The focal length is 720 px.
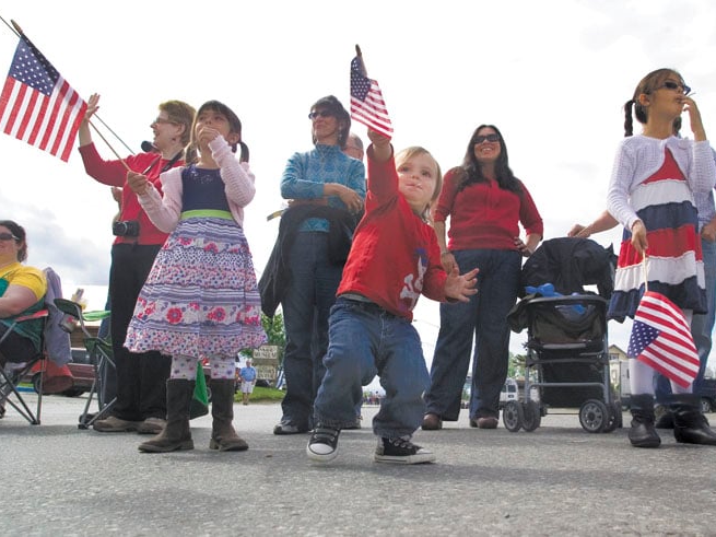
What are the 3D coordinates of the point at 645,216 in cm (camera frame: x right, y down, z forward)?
(153, -28, 382)

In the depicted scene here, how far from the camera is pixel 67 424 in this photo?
5.79 meters

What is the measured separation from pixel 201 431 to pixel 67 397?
16.0 m

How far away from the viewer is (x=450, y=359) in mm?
5174

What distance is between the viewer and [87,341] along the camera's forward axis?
5.22m

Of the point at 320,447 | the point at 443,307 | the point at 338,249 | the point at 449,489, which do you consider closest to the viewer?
the point at 449,489

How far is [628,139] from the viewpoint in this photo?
3893 mm

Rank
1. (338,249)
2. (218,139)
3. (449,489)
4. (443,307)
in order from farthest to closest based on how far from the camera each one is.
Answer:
(443,307) > (338,249) > (218,139) > (449,489)

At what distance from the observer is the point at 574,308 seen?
18.1ft

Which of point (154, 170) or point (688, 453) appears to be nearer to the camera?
point (688, 453)

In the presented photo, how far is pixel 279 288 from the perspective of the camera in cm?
453

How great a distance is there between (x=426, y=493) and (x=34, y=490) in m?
1.21

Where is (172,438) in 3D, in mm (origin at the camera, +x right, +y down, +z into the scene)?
(-851, 777, 3321)

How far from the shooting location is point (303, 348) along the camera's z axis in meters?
4.51

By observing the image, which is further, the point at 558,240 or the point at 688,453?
the point at 558,240

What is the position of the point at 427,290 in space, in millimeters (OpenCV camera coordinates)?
(317, 99, 3265)

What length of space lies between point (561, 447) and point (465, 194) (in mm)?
2275

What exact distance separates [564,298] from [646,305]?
1602mm

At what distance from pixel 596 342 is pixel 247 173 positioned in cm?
302

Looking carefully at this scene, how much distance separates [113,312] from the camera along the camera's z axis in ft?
14.8

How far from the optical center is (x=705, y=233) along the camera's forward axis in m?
4.33

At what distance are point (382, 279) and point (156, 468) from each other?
115cm

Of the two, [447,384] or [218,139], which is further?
[447,384]
